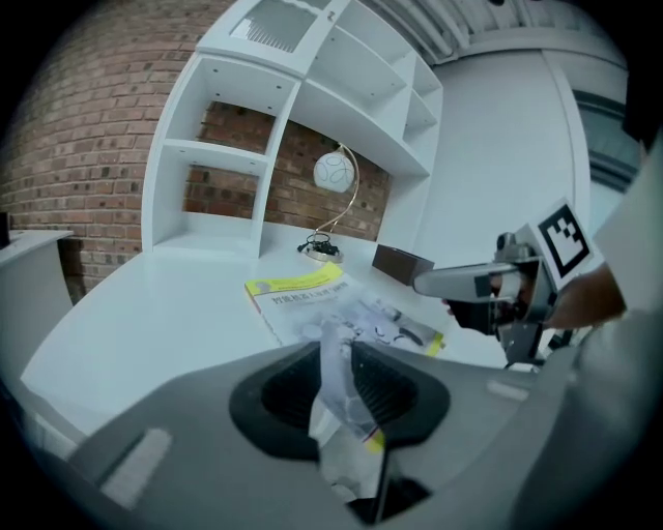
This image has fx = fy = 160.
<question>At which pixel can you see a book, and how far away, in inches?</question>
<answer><311, 295>, 9.7 inches</answer>
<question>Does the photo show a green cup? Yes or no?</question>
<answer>No.</answer>
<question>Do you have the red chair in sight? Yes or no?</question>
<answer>No.</answer>
